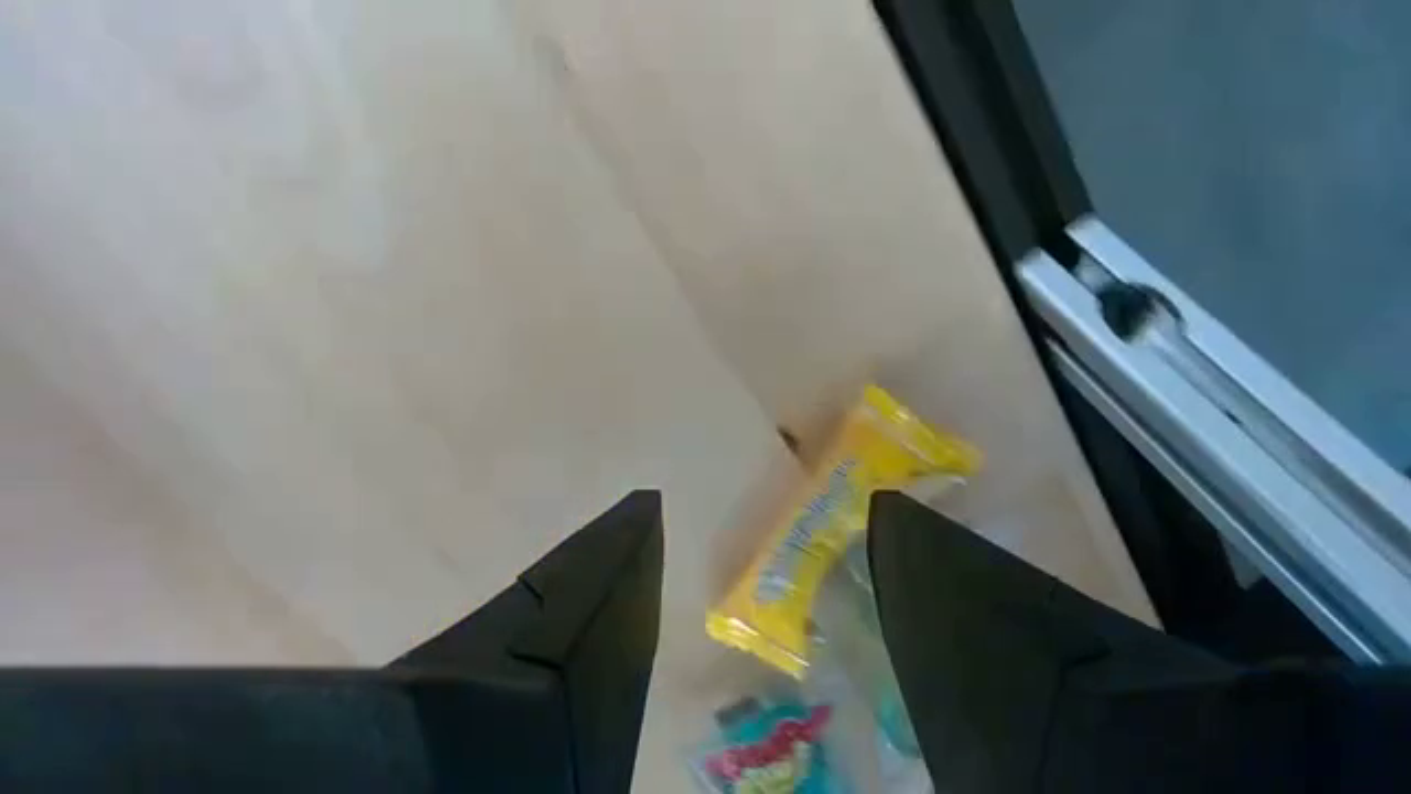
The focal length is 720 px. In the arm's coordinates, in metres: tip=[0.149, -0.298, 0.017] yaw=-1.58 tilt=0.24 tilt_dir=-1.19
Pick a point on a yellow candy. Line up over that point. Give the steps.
Yellow candy: pixel (827, 537)
Spot straight below the gripper: (727, 462)
Gap right in the image ~ 0.019 m
Gap up in the image ~ -0.016 m
Image right, in the arm's axes = (cos(yaw), sin(yaw)) = (cos(-1.58), sin(-1.58)) = (-0.009, -1.000)
Image up, in the arm's axes = (-sin(yaw), cos(yaw)) = (1.000, -0.009)
Move = gap right * image right + gap up * image up = 0.019 * (-0.009, -1.000) + (-0.016) * (1.000, -0.009) = (-0.016, -0.019) m
Target = tip + move = (0.149, -0.298) + (-0.016, -0.019) = (0.133, -0.317) m
Length of the move = sqrt((-0.016)**2 + (-0.019)**2) = 0.025 m
Lined up before the move (within 0.02 m)? 0.025 >= 0.02, so no
